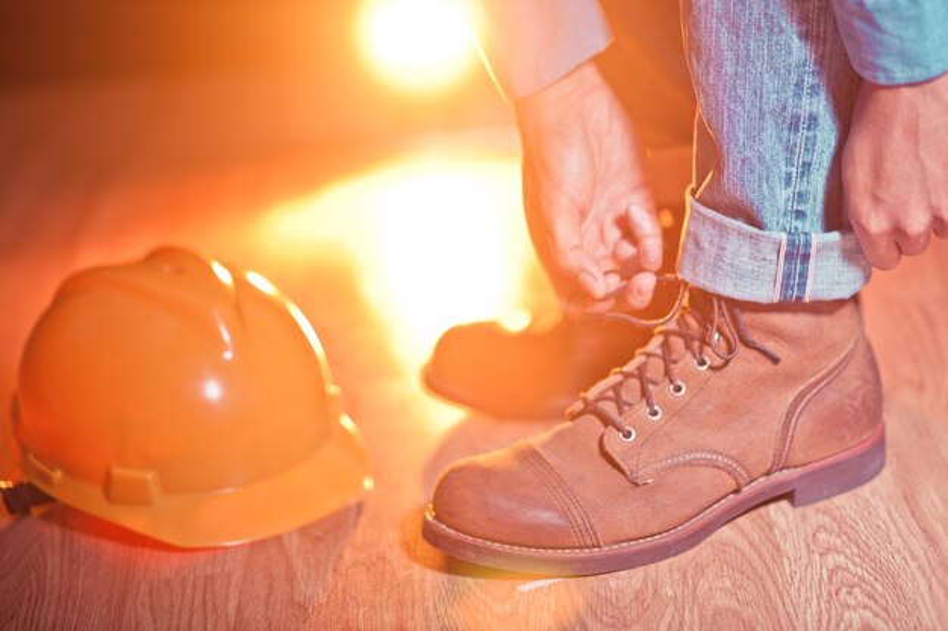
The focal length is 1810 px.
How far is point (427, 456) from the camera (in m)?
1.291
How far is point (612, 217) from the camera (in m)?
1.287
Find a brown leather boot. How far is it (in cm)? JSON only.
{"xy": [679, 445], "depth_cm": 113.4}
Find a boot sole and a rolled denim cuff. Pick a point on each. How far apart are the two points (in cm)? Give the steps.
Boot sole: pixel (671, 539), depth ≈ 112.9 cm
Rolled denim cuff: pixel (768, 261), depth ≈ 109.2 cm
Offset across the image ≈ 18.1 cm
Depth offset = 112.9 − 109.2 = 3.7 cm
Distance = √(offset across the image² + depth offset²) = √(18.1² + 3.7²) = 18.5 cm
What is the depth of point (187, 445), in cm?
119.8
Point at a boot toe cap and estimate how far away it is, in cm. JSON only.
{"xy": [509, 501], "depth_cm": 111.6}
